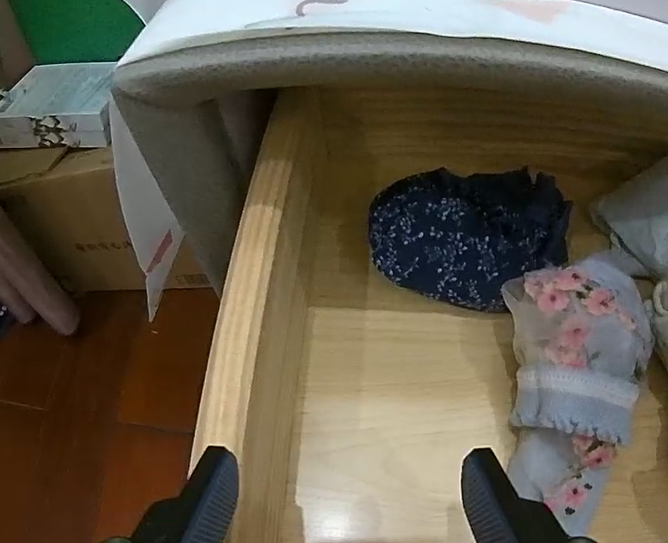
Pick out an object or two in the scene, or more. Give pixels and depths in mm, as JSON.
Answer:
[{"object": "brown cardboard box", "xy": [83, 233], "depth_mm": 548}, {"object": "small flat box", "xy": [52, 108], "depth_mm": 484}]

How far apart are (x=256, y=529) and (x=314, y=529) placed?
0.154ft

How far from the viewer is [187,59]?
0.432ft

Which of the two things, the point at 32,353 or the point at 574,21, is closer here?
the point at 574,21

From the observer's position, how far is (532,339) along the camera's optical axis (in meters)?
0.184

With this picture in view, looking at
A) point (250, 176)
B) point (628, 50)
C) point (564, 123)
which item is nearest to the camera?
point (628, 50)

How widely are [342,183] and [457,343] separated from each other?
0.391ft

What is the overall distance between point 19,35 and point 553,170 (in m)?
0.656

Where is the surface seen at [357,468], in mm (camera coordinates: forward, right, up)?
(196, 10, -85)

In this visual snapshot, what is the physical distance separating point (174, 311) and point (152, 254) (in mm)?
405

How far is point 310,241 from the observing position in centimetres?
24.1

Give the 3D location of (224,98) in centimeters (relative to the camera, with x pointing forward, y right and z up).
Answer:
(18.5, -4.5, 7.2)

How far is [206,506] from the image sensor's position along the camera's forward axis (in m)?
0.087

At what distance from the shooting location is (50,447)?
1.793 ft

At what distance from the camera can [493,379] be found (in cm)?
21.3

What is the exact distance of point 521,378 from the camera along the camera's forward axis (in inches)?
7.36

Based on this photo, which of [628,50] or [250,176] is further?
[250,176]

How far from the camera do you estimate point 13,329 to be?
0.658 metres
